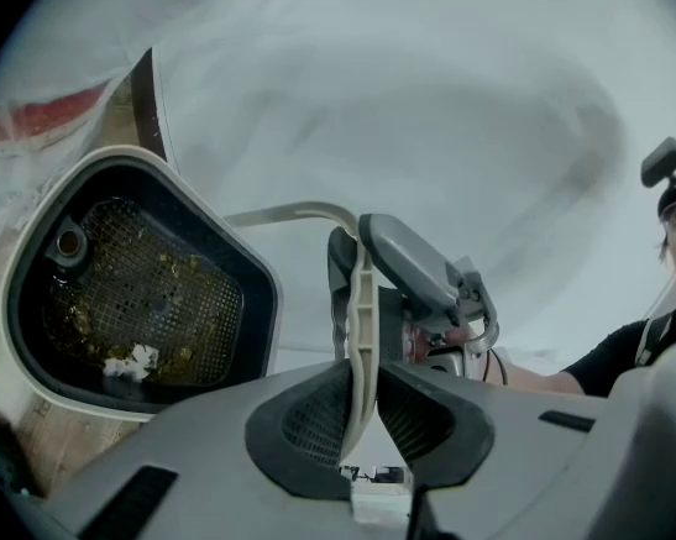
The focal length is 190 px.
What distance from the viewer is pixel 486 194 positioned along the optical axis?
0.711ft

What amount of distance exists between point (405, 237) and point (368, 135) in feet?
0.645

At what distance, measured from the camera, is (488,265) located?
0.886ft

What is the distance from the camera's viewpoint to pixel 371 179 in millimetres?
251

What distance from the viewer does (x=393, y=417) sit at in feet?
0.270

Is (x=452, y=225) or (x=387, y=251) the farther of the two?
(x=452, y=225)

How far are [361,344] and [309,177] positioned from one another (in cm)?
25.3

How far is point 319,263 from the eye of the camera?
1.120 ft

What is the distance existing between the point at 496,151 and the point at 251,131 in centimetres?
36.0

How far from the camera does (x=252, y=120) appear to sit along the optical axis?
0.754ft

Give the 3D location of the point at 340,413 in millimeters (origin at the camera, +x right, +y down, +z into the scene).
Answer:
(0, 78, 87)

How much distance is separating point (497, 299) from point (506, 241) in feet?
0.436

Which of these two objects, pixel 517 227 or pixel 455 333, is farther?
pixel 517 227

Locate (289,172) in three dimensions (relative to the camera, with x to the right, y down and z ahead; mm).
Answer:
(-76, -150, 268)

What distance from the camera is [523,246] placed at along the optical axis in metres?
0.235

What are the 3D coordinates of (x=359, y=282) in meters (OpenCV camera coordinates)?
(0.013, 0.008, 0.114)

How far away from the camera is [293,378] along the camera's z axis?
8.2 centimetres

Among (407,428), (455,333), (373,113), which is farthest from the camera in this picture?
(373,113)

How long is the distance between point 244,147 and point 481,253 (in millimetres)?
430

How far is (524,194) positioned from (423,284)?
0.911 feet

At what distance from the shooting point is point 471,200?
22.8cm

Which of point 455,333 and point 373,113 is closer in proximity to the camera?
point 455,333

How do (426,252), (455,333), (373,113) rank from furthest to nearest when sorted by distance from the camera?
(373,113) > (455,333) > (426,252)
